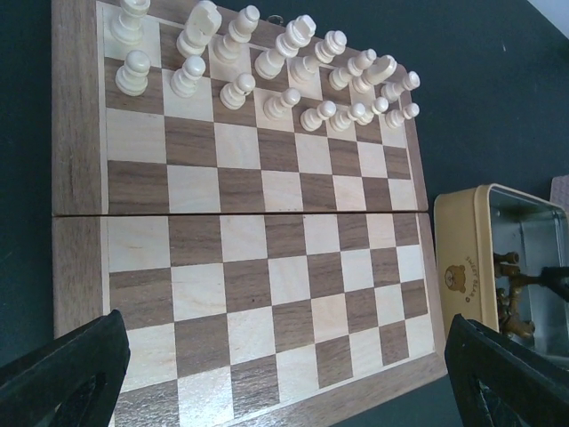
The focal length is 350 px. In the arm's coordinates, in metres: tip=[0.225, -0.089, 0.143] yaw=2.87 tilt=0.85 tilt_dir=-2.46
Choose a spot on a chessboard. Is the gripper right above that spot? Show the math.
Chessboard: pixel (285, 319)
Where the gripper would land: (172, 313)
Gap right in the image ≈ 0.073 m
Gap up in the image ≈ -0.006 m
Image right, in the arm's axes = (cos(yaw), sin(yaw)) = (cos(2.87), sin(2.87)) = (-0.963, 0.268)
Image up, in the arm's axes = (-sin(yaw), cos(yaw)) = (-0.268, -0.963)
Move = gap right · image right + gap up · image up = 0.073 · (-0.963, 0.268) + (-0.006) · (-0.268, -0.963) = (-0.069, 0.025) m
New position = tip + move = (0.225, -0.089) + (-0.069, 0.025) = (0.156, -0.064) m
Distance to move = √((-0.069)² + 0.025²) = 0.073 m
Lined up (within 0.02 m)? 0.073 ≥ 0.02, so no
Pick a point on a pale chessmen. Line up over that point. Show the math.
Pale chessmen: pixel (299, 31)
Where the gripper would land: (172, 313)
Gap right in the image ≈ 0.048 m
Gap up in the image ≈ 0.163 m
Image right, in the arm's axes = (cos(yaw), sin(yaw)) = (cos(2.87), sin(2.87)) = (-0.963, 0.268)
Image up, in the arm's axes = (-sin(yaw), cos(yaw)) = (-0.268, -0.963)
Move = gap right · image right + gap up · image up = 0.048 · (-0.963, 0.268) + 0.163 · (-0.268, -0.963) = (-0.090, -0.144) m
New position = tip + move = (0.225, -0.089) + (-0.090, -0.144) = (0.135, -0.233) m
Distance to move = √((-0.090)² + (-0.144)²) = 0.170 m
Lined up before the move (within 0.02 m)? 0.170 ≥ 0.02, so no
